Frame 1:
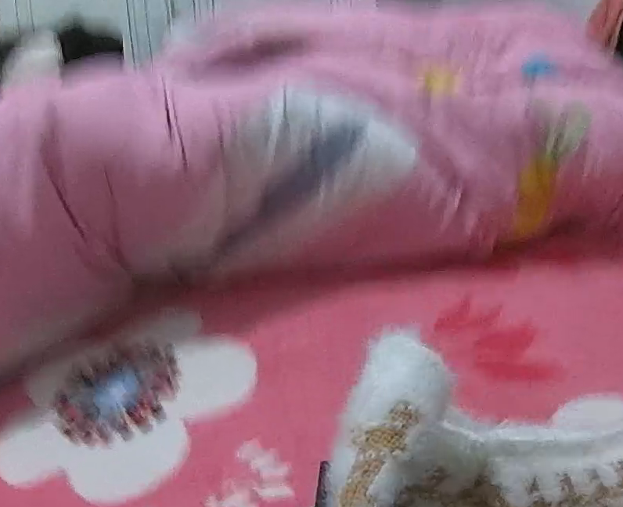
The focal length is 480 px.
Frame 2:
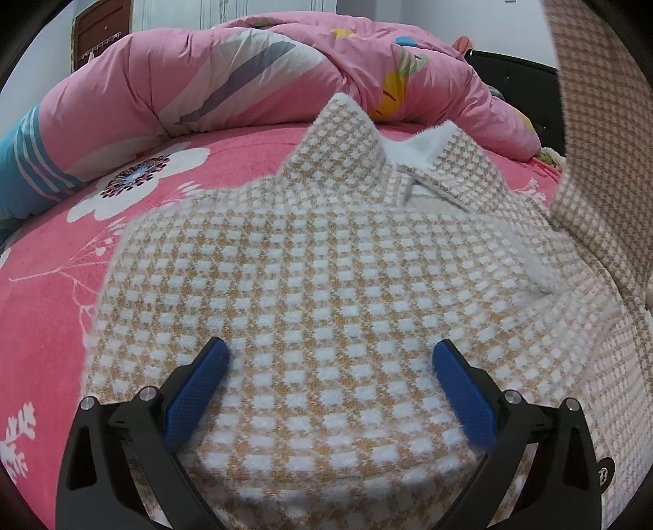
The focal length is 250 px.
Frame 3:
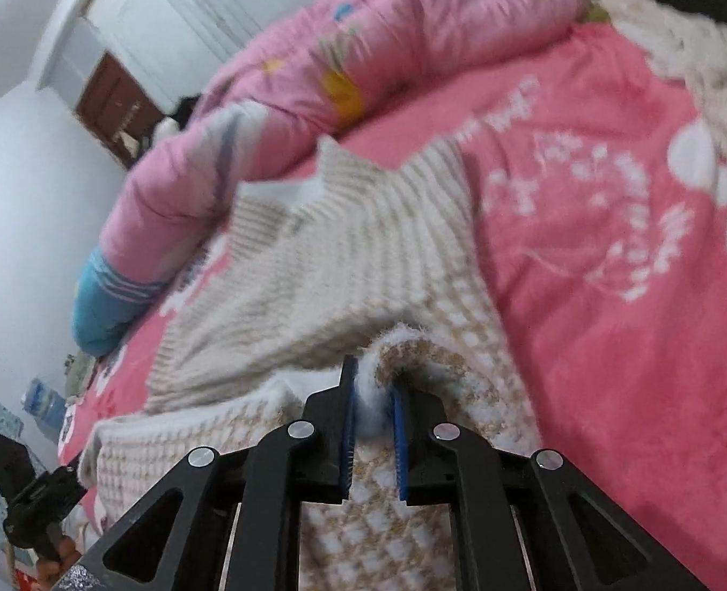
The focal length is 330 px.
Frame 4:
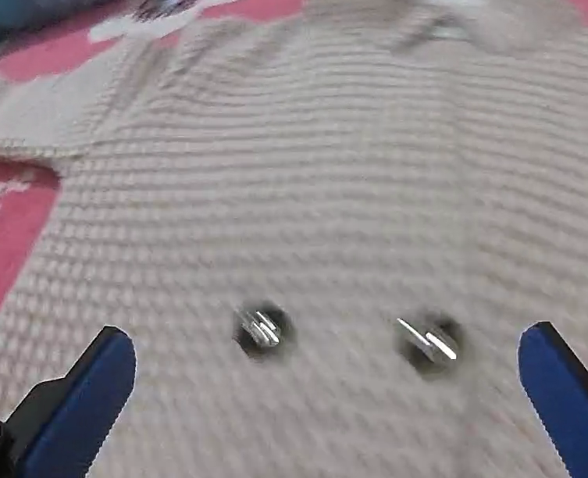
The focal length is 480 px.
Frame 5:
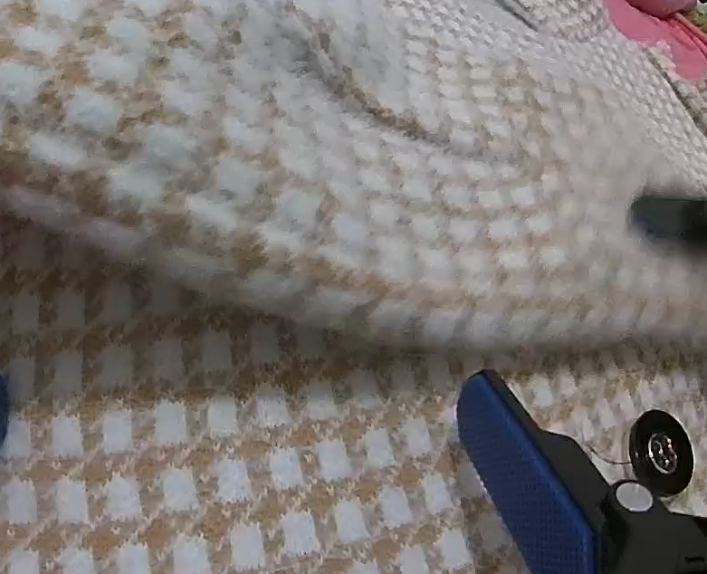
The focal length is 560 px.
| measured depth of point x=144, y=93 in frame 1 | 18 in. |
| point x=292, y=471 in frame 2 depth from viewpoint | 3 in. |
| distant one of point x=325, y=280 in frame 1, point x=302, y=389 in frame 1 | Point x=325, y=280 in frame 1. |
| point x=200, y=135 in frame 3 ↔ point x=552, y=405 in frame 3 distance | 28 in. |
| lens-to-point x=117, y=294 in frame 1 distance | 20 in. |
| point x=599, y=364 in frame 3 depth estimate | 5 in. |
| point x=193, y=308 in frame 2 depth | 5 in. |
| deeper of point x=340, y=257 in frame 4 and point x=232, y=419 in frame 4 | Point x=340, y=257 in frame 4. |
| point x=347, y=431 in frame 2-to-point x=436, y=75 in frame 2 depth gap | 11 in. |
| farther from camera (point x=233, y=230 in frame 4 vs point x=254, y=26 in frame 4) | Point x=254, y=26 in frame 4. |
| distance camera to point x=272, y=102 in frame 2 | 15 in. |
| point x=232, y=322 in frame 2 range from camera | 5 in. |
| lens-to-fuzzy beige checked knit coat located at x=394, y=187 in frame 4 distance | 10 in. |
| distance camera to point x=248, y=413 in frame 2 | 4 in. |
